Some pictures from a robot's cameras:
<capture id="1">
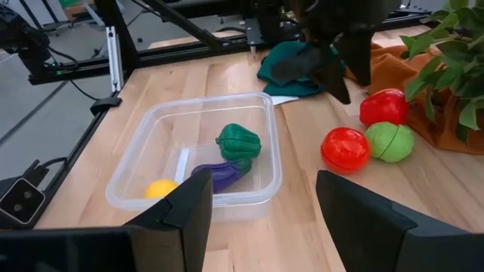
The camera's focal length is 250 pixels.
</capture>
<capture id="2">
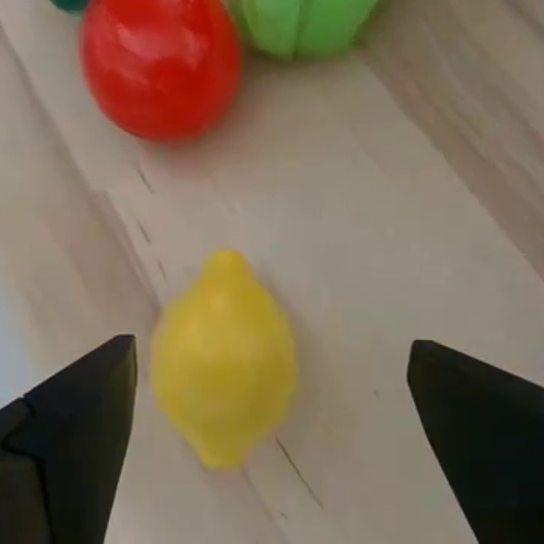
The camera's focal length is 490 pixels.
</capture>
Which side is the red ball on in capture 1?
right
